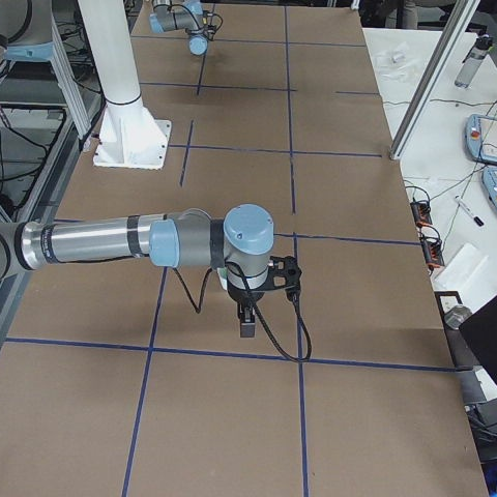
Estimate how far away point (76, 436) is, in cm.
90.2
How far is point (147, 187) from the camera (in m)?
1.357
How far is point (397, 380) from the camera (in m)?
0.976
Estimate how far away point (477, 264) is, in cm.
128.1
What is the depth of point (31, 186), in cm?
232.2
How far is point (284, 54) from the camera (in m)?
1.867
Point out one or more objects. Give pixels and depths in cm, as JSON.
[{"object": "clear plastic bag", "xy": [397, 64], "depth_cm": 194.8}, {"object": "silver metal cup", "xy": [455, 316], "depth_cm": 108.4}, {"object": "aluminium frame post", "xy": [459, 19], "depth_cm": 102.2}, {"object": "grey water bottle", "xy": [469, 68], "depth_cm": 180.2}]
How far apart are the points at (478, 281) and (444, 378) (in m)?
0.454
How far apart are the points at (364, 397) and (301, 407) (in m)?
0.162
